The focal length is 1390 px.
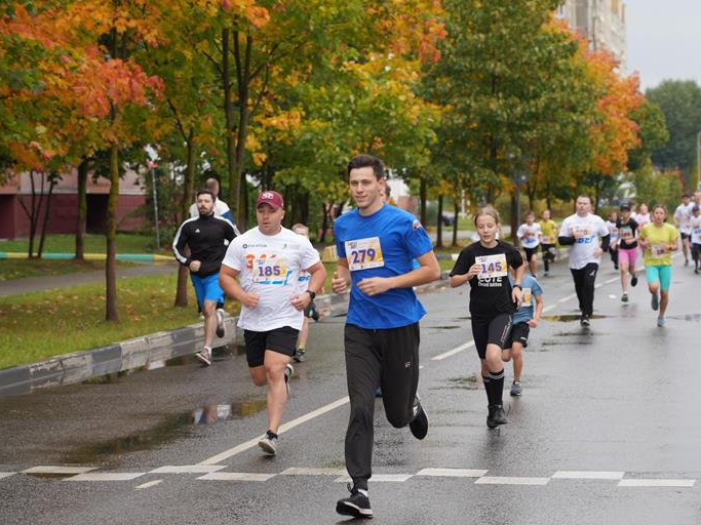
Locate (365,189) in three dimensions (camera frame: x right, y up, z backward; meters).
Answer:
(0.09, 0.41, -7.74)

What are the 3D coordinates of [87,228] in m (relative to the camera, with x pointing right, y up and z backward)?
(-10.08, 1.32, -53.26)

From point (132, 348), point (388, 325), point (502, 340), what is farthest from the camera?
point (132, 348)

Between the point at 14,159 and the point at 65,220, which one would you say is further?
the point at 65,220

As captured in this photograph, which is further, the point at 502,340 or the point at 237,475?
the point at 502,340

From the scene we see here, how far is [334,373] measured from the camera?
1428 cm

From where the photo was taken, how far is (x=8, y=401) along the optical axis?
12.9 metres

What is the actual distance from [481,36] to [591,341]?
26577 mm

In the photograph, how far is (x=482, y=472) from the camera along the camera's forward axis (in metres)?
8.64

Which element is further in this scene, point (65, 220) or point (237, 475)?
point (65, 220)

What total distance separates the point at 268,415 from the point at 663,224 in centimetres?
1075

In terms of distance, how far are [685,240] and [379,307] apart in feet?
97.7

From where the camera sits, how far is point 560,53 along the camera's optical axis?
142 feet

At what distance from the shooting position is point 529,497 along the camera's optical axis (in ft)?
25.6

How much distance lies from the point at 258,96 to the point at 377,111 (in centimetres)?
1121

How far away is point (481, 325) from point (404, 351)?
3.22 meters

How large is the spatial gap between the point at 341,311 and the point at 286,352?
45.3 ft

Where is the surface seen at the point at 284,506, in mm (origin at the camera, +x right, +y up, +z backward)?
(-366, -1359, -7727)

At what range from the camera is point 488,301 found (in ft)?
36.2

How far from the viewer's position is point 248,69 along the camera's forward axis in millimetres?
22877

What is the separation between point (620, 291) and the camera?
26606 millimetres

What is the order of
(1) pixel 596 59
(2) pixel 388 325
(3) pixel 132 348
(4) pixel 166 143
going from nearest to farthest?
(2) pixel 388 325 → (3) pixel 132 348 → (4) pixel 166 143 → (1) pixel 596 59

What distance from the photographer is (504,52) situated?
42986 mm
